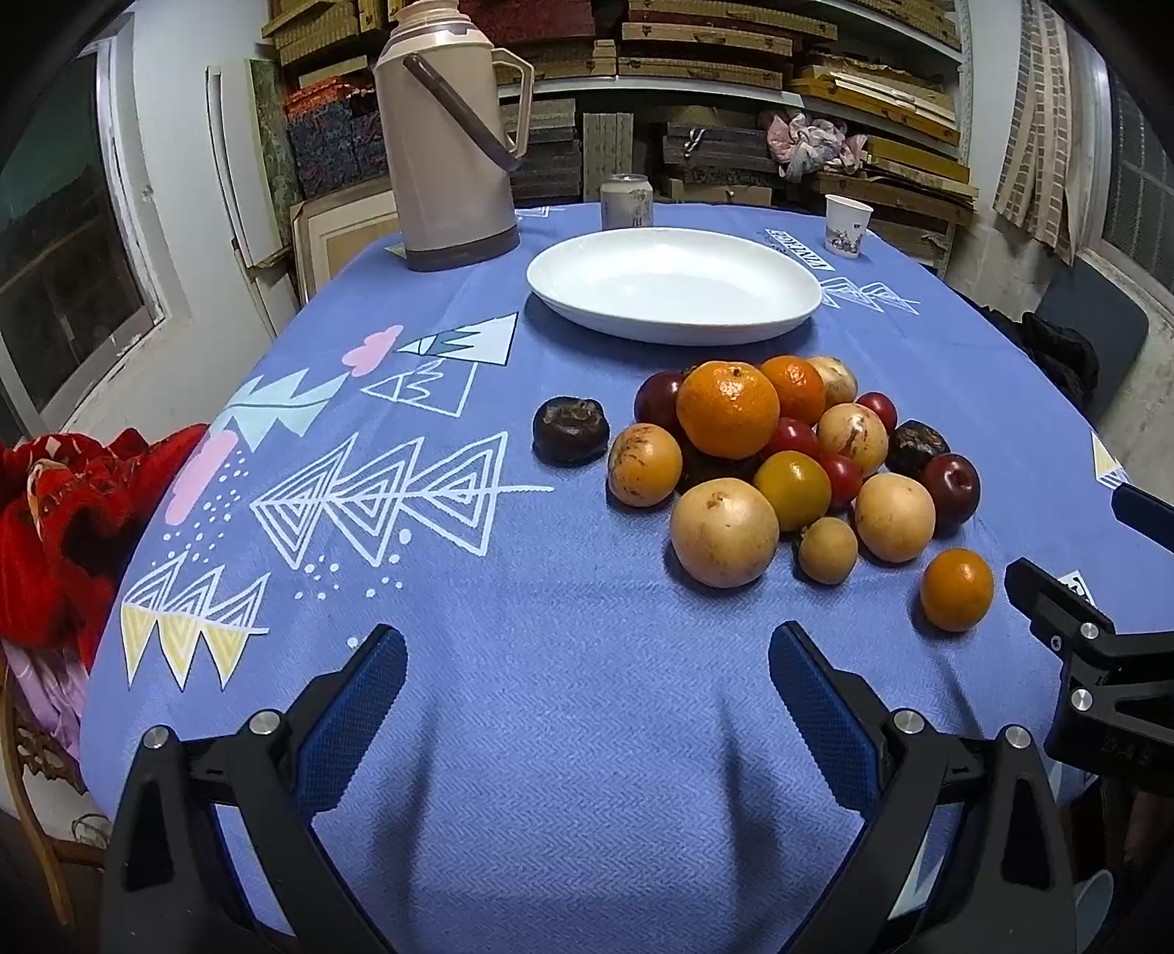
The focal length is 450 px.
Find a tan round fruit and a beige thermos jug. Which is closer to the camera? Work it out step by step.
Tan round fruit: pixel (723, 525), depth ≈ 16.5 cm
Beige thermos jug: pixel (454, 157), depth ≈ 38.7 cm
Compare the depths: 16.5 < 38.7
Closer: tan round fruit
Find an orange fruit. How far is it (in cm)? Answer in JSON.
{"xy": [727, 405], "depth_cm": 18.1}
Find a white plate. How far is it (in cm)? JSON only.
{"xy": [662, 286], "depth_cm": 38.3}
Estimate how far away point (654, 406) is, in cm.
22.8
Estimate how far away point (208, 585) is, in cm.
18.8
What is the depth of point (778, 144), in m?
1.010
